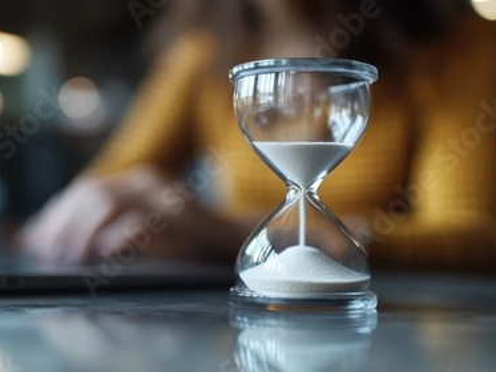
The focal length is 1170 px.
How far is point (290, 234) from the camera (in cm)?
70.8
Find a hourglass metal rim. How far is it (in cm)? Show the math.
Position in the image: (306, 67)
Edge pixels: (230, 69), (376, 69)
Span in the image = 376 - 230 = 146 px
Real span ≈ 8.9 cm
Distance from the camera = focal length × real span / span in the image = 1170 × 8.9 / 146 = 71.3 cm
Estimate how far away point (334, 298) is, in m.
0.686
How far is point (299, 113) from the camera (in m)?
0.715
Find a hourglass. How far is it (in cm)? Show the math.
Position in the image: (302, 160)
Edge pixels: (302, 59), (302, 308)
Span in the image = 308 - 59 = 249 px
Real span ≈ 15.2 cm
Distance from the camera = focal length × real span / span in the image = 1170 × 15.2 / 249 = 71.4 cm
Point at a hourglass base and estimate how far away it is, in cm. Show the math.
Position in the image: (303, 300)
Edge pixels: (230, 299), (376, 303)
Span in the image = √((376 - 230)² + (303 - 299)²) = 146 px
Real span ≈ 8.6 cm
Distance from the camera = focal length × real span / span in the image = 1170 × 8.6 / 146 = 68.9 cm
